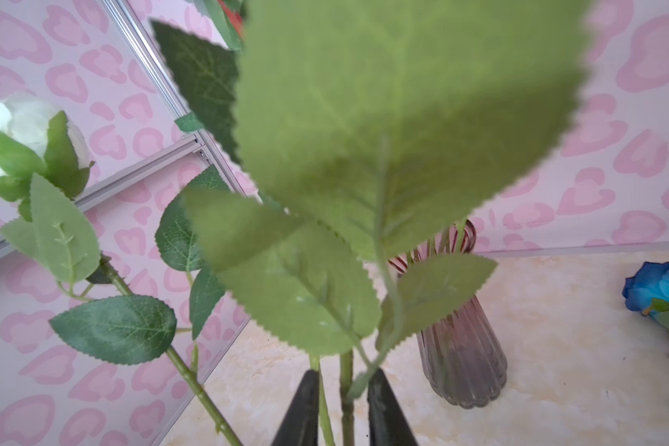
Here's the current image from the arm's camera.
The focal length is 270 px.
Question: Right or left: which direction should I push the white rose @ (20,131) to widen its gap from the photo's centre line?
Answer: Left

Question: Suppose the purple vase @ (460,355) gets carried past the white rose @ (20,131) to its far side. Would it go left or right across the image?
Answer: Left

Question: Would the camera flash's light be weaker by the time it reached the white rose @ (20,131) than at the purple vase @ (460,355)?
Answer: No

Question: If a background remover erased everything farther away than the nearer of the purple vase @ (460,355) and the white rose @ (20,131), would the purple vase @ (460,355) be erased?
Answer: Yes

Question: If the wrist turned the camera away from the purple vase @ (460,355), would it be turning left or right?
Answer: Left

